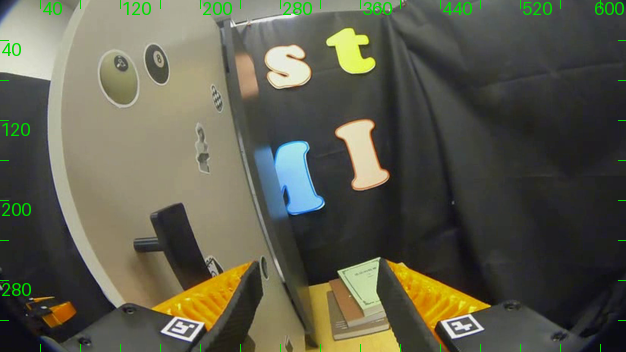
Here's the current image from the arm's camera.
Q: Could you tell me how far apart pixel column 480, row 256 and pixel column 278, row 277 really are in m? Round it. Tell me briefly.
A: approx 0.75 m
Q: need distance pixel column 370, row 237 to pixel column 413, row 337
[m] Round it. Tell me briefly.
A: Estimated: 0.86 m.
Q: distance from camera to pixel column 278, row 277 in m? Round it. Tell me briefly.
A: It's about 0.41 m away.
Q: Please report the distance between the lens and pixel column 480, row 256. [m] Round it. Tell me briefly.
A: The depth is 0.70 m.
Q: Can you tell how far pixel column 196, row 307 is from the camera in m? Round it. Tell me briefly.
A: It's 0.09 m away.
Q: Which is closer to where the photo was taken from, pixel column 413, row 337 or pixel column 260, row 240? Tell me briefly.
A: Pixel column 413, row 337 is in front.
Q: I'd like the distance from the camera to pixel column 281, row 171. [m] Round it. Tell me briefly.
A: It's roughly 0.83 m from the lens.
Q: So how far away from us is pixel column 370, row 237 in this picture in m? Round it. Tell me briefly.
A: It's 0.89 m away.
